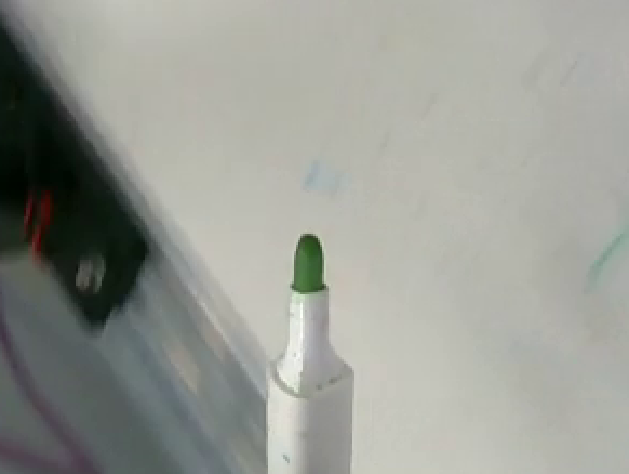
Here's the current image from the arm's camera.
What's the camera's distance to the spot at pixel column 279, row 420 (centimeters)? 11.8 cm
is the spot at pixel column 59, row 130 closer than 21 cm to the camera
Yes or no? No
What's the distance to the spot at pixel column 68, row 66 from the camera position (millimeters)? 404 mm
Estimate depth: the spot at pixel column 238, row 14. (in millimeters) 313 mm
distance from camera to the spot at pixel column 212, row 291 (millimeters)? 356 mm
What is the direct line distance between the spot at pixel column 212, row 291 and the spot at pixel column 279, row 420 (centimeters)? 24.1 cm
